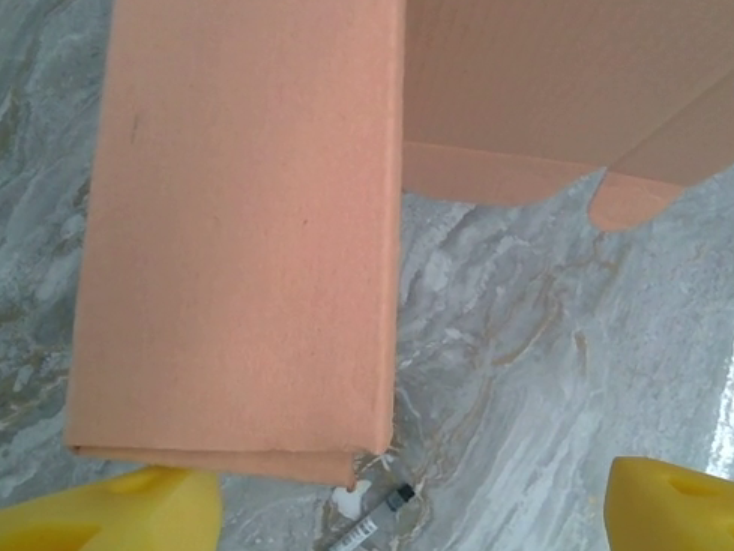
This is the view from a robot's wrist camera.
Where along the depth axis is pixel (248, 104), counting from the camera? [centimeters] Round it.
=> 7cm
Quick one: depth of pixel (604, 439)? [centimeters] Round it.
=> 31cm
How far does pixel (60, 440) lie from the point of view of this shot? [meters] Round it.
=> 0.34m
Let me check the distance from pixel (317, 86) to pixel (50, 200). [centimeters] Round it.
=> 36cm
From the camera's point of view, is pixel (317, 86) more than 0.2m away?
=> no
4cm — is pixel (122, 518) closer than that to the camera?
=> no
